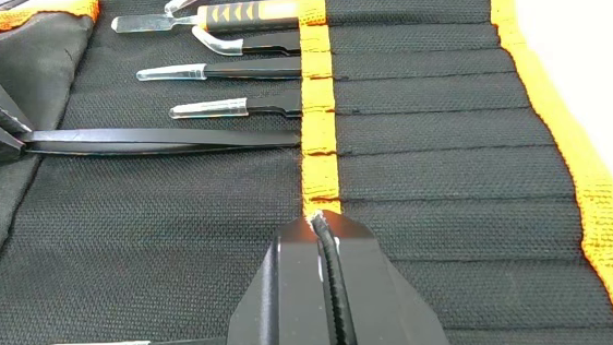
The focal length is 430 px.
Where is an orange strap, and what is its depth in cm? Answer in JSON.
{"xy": [319, 137], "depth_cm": 13.0}
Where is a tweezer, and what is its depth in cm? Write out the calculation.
Position in the image: (275, 68)
Edges: (145, 69), (300, 68)
Size in pixels = sqrt((300 - 145)^2 + (69 - 68)^2) = 155 px
Real size ≈ 5.6 cm
Distance from the camera = focal length * real size / size in pixels = 430 * 5.6 / 155 = 15.5 cm
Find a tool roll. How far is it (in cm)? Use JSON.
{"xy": [424, 142], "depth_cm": 12.5}
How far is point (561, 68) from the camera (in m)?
0.140
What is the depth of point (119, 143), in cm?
13.5
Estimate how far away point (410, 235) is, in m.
0.109
